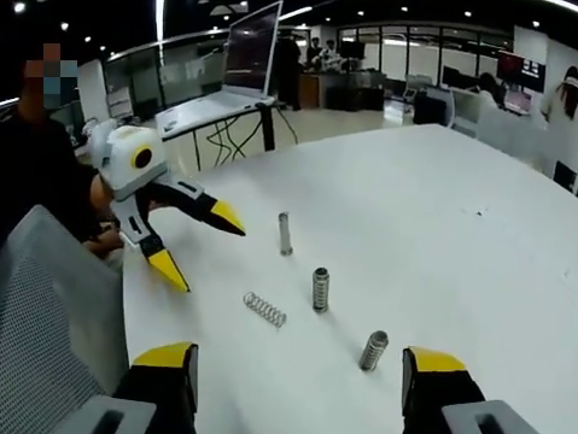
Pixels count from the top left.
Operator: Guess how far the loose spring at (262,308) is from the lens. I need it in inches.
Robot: 10.4 inches
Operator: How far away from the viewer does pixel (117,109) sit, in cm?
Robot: 436.3 centimeters
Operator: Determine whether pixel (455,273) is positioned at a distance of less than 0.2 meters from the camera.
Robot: no
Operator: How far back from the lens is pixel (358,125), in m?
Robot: 3.638 meters
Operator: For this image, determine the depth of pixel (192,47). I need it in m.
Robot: 4.403 meters
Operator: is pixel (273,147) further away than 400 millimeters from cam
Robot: yes
